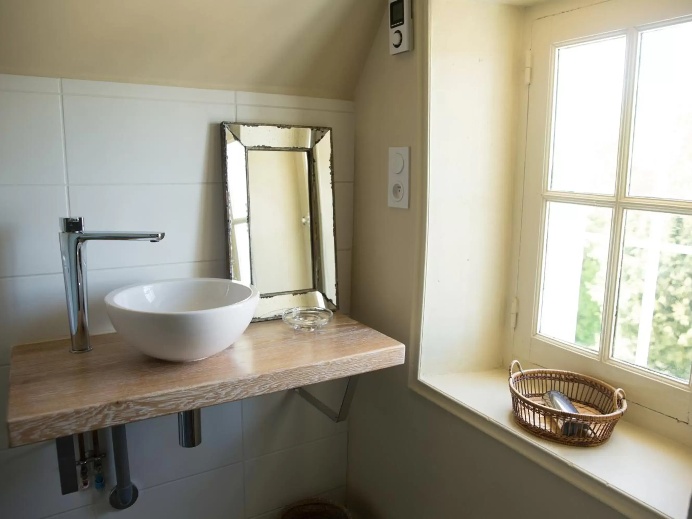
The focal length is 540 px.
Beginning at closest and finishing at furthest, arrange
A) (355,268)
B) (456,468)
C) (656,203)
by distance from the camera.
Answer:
(656,203), (456,468), (355,268)

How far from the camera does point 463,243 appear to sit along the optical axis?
1.47 meters

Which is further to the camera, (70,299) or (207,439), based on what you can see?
(207,439)

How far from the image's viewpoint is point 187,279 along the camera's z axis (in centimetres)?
141

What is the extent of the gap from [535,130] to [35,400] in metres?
1.32

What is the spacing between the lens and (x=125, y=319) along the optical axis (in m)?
1.09

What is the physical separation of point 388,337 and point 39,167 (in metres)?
0.95

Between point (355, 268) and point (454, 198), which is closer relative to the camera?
point (454, 198)

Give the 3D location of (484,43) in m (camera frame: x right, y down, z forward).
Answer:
(0.36, -0.57, 1.40)

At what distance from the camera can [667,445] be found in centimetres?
116

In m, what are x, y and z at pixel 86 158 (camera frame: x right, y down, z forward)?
(-0.64, -0.25, 1.33)

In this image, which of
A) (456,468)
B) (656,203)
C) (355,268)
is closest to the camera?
(656,203)

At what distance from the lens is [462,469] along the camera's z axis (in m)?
1.38

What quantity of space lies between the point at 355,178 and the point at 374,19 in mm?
468

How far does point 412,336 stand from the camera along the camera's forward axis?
58.5 inches

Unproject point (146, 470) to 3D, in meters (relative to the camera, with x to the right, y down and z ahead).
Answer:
(-0.57, 0.60, 1.53)

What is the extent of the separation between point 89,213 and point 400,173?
81 centimetres

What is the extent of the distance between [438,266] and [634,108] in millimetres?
593

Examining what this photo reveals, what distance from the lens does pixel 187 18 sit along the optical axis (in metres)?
1.30

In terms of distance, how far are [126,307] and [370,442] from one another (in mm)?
924

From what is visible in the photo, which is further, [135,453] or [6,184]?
[135,453]

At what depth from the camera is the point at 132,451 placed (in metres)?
1.50

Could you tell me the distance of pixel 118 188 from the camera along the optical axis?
138 cm
